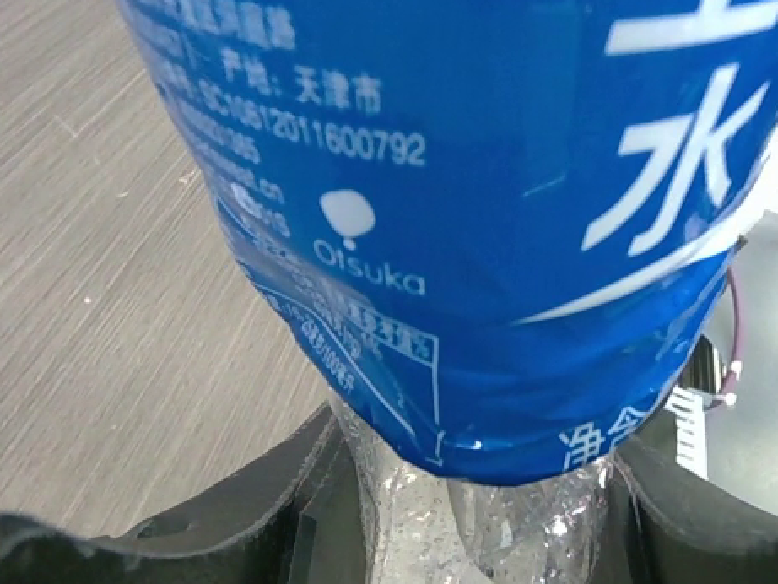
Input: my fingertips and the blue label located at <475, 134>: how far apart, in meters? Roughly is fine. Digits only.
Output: 0.11
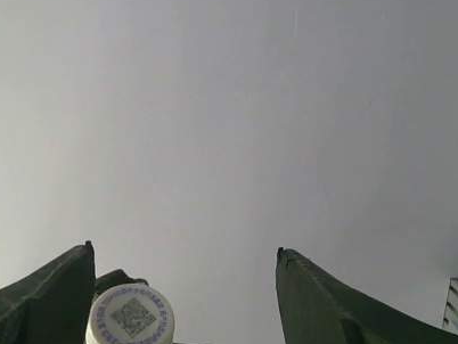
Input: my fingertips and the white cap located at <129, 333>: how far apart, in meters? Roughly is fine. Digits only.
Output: 0.03
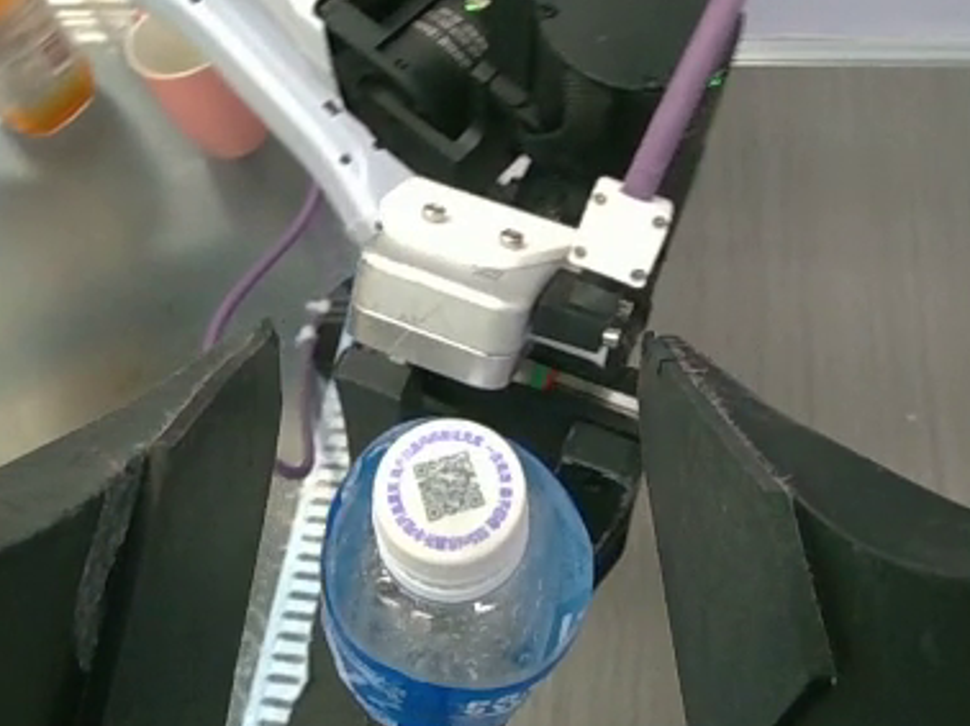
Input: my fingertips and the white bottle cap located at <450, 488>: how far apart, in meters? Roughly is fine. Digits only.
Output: 0.05
